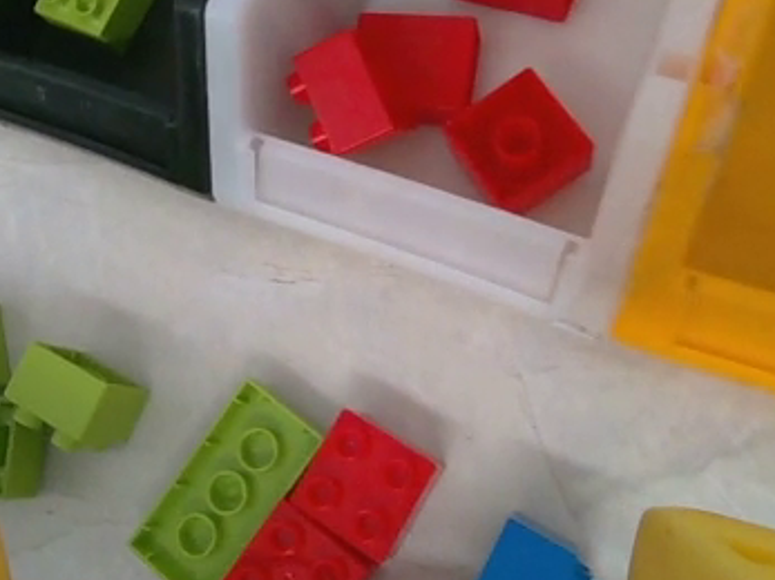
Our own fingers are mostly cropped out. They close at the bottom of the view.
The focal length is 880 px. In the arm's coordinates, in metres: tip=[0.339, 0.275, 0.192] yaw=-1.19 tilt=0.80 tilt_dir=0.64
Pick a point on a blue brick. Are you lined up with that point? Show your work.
Blue brick: pixel (532, 572)
Where the gripper would land, going straight down: (471, 526)
Gap right in the image ~ 0.017 m
Gap up in the image ~ -0.010 m
Image right, in the arm's axes = (cos(yaw), sin(yaw)) = (cos(-1.19), sin(-1.19)) = (0.372, -0.928)
Image up, in the arm's axes = (-sin(yaw), cos(yaw)) = (0.928, 0.372)
Move = gap right * image right + gap up * image up = 0.017 * (0.372, -0.928) + (-0.010) * (0.928, 0.372) = (-0.003, -0.019) m
New position = tip + move = (0.339, 0.275) + (-0.003, -0.019) = (0.336, 0.256) m
Distance to move = sqrt((-0.003)**2 + (-0.019)**2) = 0.019 m
Lined up (within 0.02 m)? 0.019 < 0.02, so yes
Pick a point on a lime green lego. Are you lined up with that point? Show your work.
Lime green lego: pixel (260, 447)
Where the gripper would land, going straight down: (471, 526)
Gap right in the image ~ -0.062 m
Gap up in the image ~ 0.024 m
Image right, in the arm's axes = (cos(yaw), sin(yaw)) = (cos(-1.19), sin(-1.19)) = (0.372, -0.928)
Image up, in the arm's axes = (-sin(yaw), cos(yaw)) = (0.928, 0.372)
Move = gap right * image right + gap up * image up = -0.062 * (0.372, -0.928) + 0.024 * (0.928, 0.372) = (-0.001, 0.066) m
New position = tip + move = (0.339, 0.275) + (-0.001, 0.066) = (0.338, 0.341) m
Distance to move = sqrt((-0.001)**2 + 0.066**2) = 0.066 m
Lined up (within 0.02 m)? 0.066 >= 0.02, so no
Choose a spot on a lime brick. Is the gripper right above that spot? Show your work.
Lime brick: pixel (61, 391)
Where the gripper would land, going straight down: (471, 526)
Gap right in the image ~ -0.118 m
Gap up in the image ~ 0.041 m
Image right, in the arm's axes = (cos(yaw), sin(yaw)) = (cos(-1.19), sin(-1.19)) = (0.372, -0.928)
Image up, in the arm's axes = (-sin(yaw), cos(yaw)) = (0.928, 0.372)
Move = gap right * image right + gap up * image up = -0.118 * (0.372, -0.928) + 0.041 * (0.928, 0.372) = (-0.006, 0.125) m
New position = tip + move = (0.339, 0.275) + (-0.006, 0.125) = (0.333, 0.400) m
Distance to move = sqrt((-0.006)**2 + 0.125**2) = 0.125 m
Lined up (within 0.02 m)? 0.125 >= 0.02, so no
